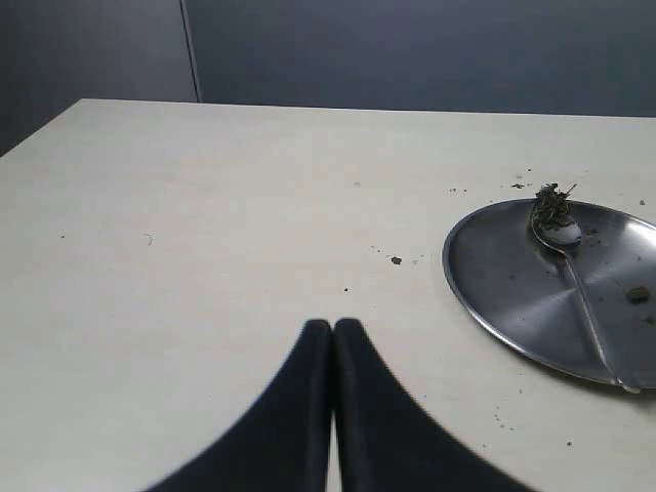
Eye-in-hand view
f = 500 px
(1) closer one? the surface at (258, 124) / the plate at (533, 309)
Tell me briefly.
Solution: Should be the plate at (533, 309).
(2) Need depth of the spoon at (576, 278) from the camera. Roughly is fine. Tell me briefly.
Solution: 0.38 metres from the camera.
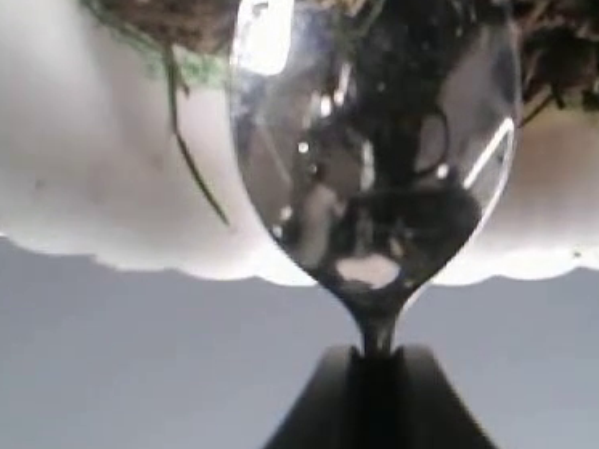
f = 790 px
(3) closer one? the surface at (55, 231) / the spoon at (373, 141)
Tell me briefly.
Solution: Should be the spoon at (373, 141).
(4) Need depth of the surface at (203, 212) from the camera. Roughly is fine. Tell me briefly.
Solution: 0.14 metres from the camera.
